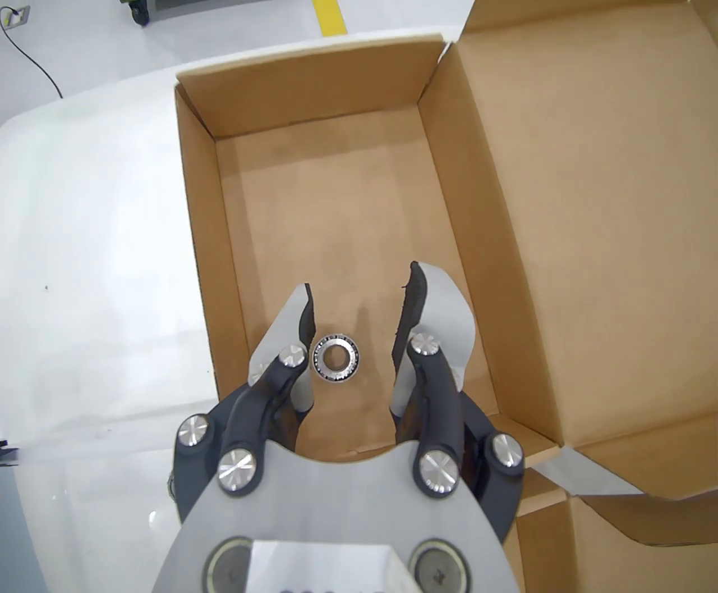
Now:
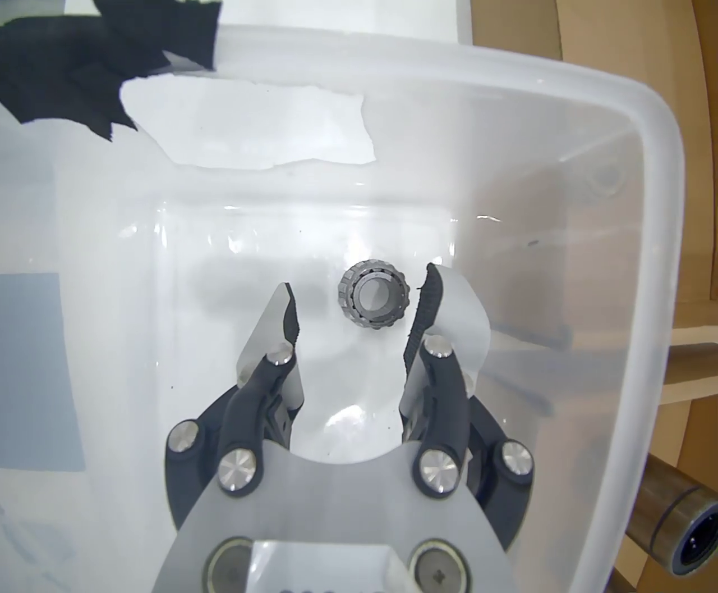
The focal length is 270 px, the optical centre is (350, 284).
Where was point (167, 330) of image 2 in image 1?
[80, 515]
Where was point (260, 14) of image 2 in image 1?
[103, 301]
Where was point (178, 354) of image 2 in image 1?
[89, 529]
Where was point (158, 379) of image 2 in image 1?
[82, 546]
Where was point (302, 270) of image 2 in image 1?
[151, 466]
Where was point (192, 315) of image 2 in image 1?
[92, 504]
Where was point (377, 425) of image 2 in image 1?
hidden
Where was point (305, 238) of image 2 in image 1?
[150, 444]
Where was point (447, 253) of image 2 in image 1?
hidden
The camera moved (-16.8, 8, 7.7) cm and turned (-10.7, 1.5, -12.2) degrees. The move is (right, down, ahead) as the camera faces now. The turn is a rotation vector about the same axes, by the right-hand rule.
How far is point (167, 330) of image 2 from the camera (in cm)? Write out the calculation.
Same point in image 1: (80, 515)
Lens distortion: too large to triangulate
Depth ≈ 15.1 cm
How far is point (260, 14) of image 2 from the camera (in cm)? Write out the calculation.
Same point in image 1: (103, 301)
Lens distortion: too large to triangulate
Depth ≈ 14.4 cm
